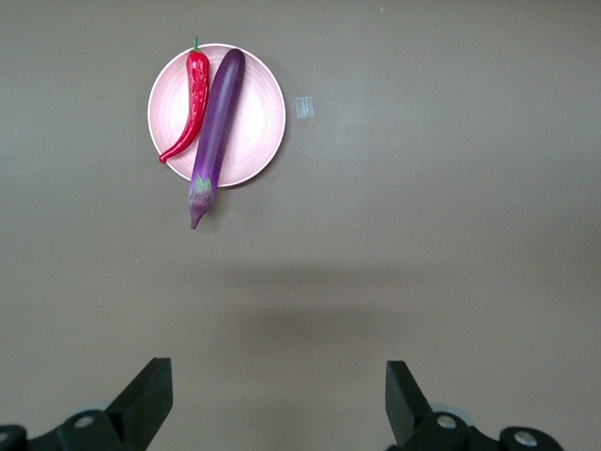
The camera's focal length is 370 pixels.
**Question:** Is pixel (270, 195) less than 92 centimetres out from the lens? Reply YES or NO.
**Answer:** YES

**Question:** Looking at this photo, what's the depth of pixel (70, 377)?
**Answer:** I'd estimate 60.4 centimetres.

**Question:** Pixel (493, 169) — depth?
**Answer:** Estimated at 52.9 centimetres.

**Question:** I want to know how far pixel (288, 321) is from the camera.
**Answer:** That's 57.3 centimetres.

**Question:** Measure how far pixel (493, 169) and pixel (547, 364) are from each other.
**Answer:** The distance is about 31.5 centimetres.

**Question:** What's the camera's distance to pixel (547, 364)?
**Answer:** 55.9 centimetres or so.

**Question:** For this image, determine the depth of pixel (486, 137).
**Answer:** I'd estimate 52.5 centimetres.

**Question:** Can you tell how far pixel (24, 118) is from the camera?
**Answer:** 55.6 centimetres.

